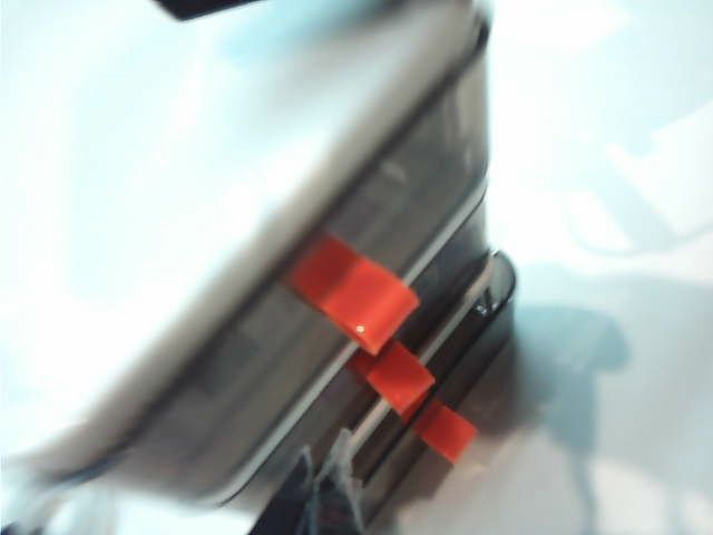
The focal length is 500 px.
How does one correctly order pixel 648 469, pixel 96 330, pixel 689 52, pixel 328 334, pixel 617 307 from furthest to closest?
1. pixel 689 52
2. pixel 617 307
3. pixel 648 469
4. pixel 328 334
5. pixel 96 330

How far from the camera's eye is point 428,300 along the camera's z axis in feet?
0.521

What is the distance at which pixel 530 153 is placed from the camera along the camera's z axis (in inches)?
10.78

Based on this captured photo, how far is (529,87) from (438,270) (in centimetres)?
19.4

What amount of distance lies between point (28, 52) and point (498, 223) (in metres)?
0.204

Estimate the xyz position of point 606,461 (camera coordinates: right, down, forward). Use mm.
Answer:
(93, 75, 198)

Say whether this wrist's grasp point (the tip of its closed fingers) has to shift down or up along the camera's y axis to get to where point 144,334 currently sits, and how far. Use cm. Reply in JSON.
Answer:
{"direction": "up", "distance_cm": 2.7}

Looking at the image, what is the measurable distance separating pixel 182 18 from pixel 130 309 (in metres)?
0.071

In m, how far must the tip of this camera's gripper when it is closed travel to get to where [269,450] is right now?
0.038

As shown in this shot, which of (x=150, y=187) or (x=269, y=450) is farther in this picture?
(x=269, y=450)

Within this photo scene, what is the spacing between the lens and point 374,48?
0.310 ft

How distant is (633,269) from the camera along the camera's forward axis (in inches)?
9.03

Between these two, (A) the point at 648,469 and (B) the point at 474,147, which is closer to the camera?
(B) the point at 474,147

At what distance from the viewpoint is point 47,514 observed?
23.8cm

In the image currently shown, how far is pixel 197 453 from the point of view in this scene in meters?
0.105

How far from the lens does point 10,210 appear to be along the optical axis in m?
0.106

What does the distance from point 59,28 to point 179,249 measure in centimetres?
9.2

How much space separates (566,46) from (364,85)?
0.264 metres

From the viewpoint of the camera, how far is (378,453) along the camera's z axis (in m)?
0.182

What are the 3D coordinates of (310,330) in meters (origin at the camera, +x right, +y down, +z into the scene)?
(-0.012, 0.014, 0.112)

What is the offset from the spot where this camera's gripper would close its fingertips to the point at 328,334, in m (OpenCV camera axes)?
(0.000, -0.022, 0.024)

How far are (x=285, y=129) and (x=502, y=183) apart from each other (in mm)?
198

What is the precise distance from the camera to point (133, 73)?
0.116 meters

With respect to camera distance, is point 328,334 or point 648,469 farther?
point 648,469

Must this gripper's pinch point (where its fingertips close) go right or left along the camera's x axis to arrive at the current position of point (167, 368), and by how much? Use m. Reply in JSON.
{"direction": "left", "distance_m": 0.024}

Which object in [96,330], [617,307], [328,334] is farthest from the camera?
[617,307]

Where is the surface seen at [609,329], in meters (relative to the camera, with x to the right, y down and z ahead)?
(0.106, 0.026, 0.220)
